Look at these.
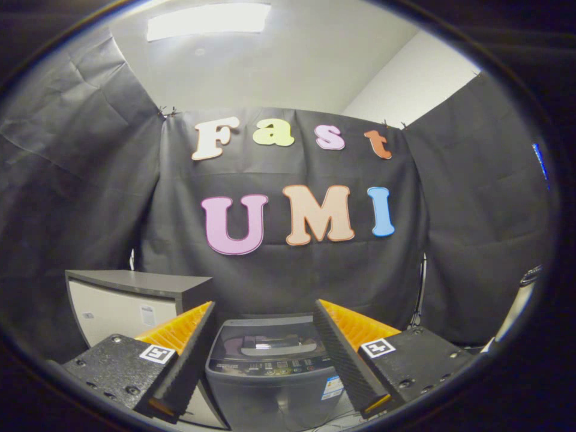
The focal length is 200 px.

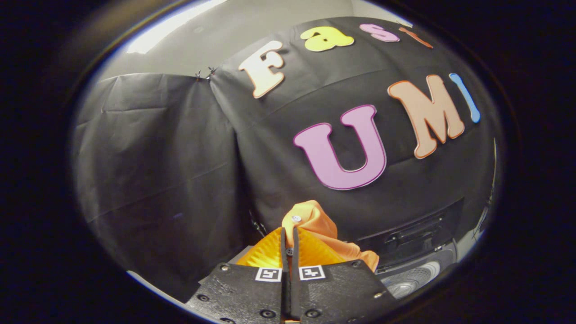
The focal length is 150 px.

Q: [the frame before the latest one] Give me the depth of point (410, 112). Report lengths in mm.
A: 1323 mm.
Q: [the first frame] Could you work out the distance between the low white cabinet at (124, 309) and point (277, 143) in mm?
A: 1129 mm.
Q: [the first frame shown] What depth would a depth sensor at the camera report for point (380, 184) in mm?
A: 1126 mm.
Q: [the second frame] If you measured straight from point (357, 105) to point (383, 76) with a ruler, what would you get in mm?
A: 190 mm.
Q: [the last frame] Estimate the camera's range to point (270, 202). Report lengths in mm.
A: 693 mm.
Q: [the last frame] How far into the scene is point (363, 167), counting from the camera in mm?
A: 479 mm.
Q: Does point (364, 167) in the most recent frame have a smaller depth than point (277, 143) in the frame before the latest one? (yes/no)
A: Yes.
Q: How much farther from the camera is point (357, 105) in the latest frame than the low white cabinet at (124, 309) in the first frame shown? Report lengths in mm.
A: 165 mm.
